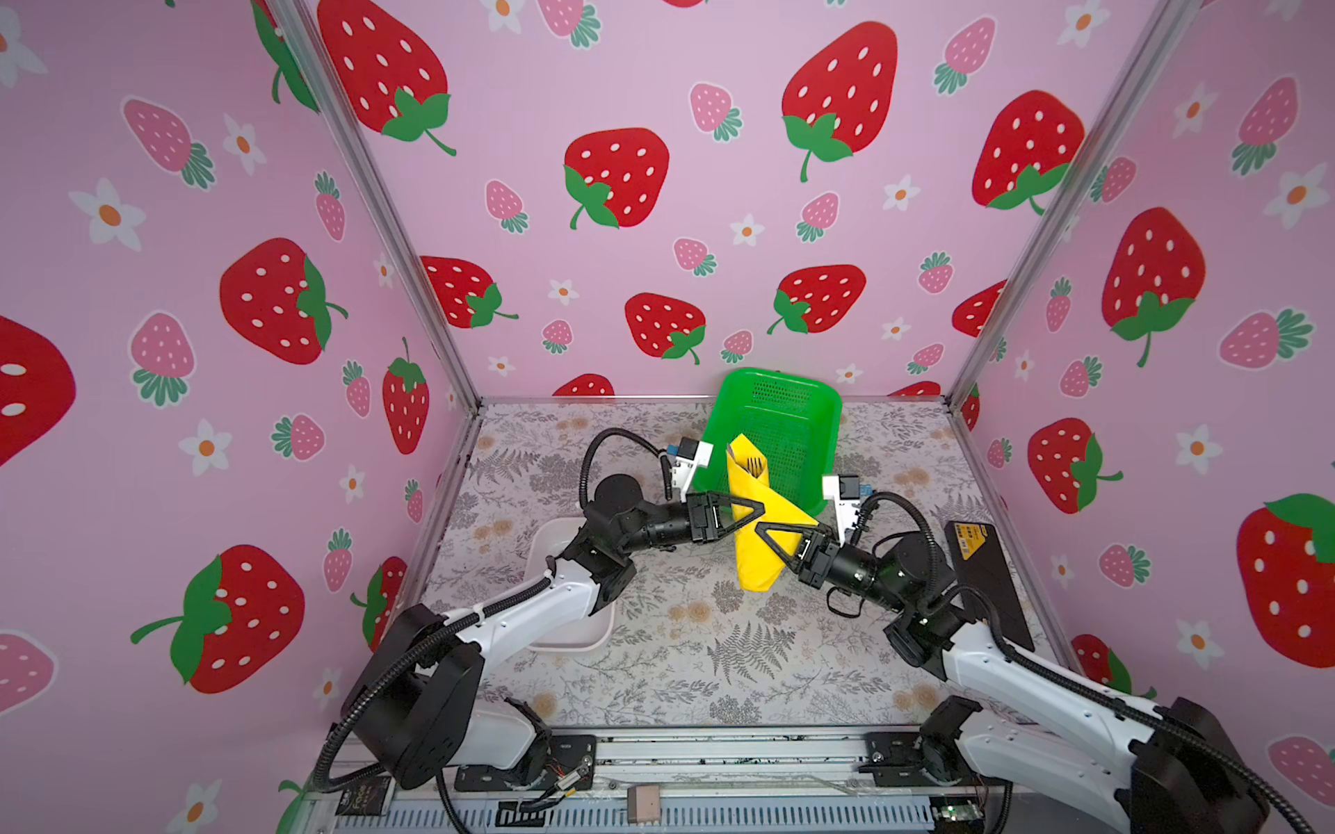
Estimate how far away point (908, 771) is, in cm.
74.0
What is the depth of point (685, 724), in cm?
79.5
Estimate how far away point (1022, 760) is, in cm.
56.2
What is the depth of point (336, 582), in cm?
79.7
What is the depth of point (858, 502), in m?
0.657
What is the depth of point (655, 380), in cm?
122.2
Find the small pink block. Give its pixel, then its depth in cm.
(642, 802), 70.1 cm
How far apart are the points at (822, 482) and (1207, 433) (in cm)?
51.2
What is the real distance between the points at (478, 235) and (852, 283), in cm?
74.6
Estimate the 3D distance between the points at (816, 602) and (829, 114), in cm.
82.1
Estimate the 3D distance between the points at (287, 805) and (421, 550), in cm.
44.1
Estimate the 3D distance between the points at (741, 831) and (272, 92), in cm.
119.6
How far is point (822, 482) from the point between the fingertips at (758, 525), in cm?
10.2
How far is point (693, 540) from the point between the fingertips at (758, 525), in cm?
10.3
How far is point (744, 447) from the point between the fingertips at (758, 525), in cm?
11.0
